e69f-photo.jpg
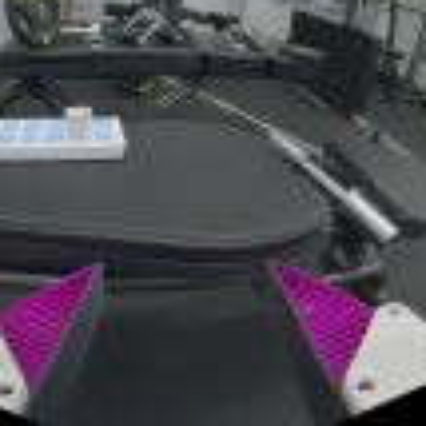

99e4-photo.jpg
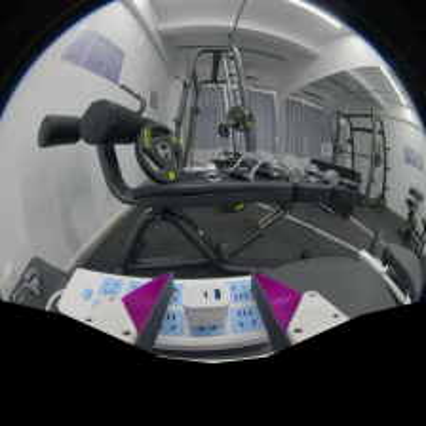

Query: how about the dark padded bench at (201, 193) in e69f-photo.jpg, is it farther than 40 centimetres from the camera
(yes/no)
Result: yes
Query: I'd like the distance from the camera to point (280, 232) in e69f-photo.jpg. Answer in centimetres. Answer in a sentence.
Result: By my estimate, point (280, 232) in e69f-photo.jpg is 51 centimetres from the camera.
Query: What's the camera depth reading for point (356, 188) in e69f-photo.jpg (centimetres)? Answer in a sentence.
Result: The scene depth at point (356, 188) in e69f-photo.jpg is 72 centimetres.
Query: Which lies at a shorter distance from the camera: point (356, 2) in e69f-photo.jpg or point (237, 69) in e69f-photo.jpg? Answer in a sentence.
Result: Of the two, point (356, 2) in e69f-photo.jpg and point (237, 69) in e69f-photo.jpg, the one nearest the camera is point (237, 69) in e69f-photo.jpg.
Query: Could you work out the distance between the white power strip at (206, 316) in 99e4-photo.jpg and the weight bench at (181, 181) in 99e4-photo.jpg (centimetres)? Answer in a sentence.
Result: In the real scene, the white power strip at (206, 316) in 99e4-photo.jpg and the weight bench at (181, 181) in 99e4-photo.jpg are separated by 54 centimetres, point to point.
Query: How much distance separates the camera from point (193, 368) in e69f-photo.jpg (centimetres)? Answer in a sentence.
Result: By my estimate, point (193, 368) in e69f-photo.jpg is 91 centimetres from the camera.
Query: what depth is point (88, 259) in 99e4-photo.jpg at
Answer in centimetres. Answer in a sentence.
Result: Point (88, 259) in 99e4-photo.jpg lies at roughly 94 centimetres from the camera.
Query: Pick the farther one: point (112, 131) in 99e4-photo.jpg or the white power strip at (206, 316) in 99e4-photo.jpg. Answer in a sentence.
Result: Comparing how far point (112, 131) in 99e4-photo.jpg and the white power strip at (206, 316) in 99e4-photo.jpg are from the camera, the farther is point (112, 131) in 99e4-photo.jpg.
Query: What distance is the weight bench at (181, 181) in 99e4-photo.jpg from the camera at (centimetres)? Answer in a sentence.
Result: Looking through the camera, the weight bench at (181, 181) in 99e4-photo.jpg is about 61 centimetres away.
